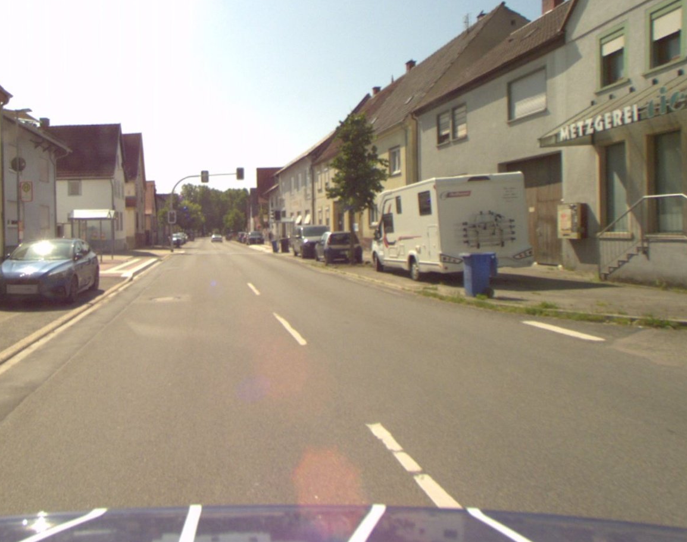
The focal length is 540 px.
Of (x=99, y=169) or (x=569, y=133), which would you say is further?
(x=99, y=169)

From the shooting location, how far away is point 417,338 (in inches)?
344

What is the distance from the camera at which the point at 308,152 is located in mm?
51749

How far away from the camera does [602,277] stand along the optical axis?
1508 centimetres

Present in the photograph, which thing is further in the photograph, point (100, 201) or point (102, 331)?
point (100, 201)

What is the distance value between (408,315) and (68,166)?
36.4 metres

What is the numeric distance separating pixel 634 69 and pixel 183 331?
13.3 meters

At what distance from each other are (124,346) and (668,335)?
7651 millimetres

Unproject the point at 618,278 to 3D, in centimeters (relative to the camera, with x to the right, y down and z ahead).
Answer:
(588, 8, 1463)

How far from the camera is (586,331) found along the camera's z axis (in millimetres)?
9534

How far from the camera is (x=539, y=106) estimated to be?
1972 cm

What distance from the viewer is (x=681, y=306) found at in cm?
1174

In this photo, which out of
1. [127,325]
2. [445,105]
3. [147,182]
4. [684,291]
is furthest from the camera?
[147,182]

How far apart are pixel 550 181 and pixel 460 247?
6592mm

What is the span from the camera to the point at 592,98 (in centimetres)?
1734

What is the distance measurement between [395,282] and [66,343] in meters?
11.2

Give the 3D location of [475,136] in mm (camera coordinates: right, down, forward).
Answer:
(4731, -5383, 23286)

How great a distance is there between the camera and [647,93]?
15.3m

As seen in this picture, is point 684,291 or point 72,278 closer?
point 72,278

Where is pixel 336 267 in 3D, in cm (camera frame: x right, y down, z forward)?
(-67, -19, 2415)

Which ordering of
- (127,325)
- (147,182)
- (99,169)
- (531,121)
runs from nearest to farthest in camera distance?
(127,325)
(531,121)
(99,169)
(147,182)

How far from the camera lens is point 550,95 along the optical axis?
19118mm

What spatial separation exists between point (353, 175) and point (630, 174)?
9434 mm
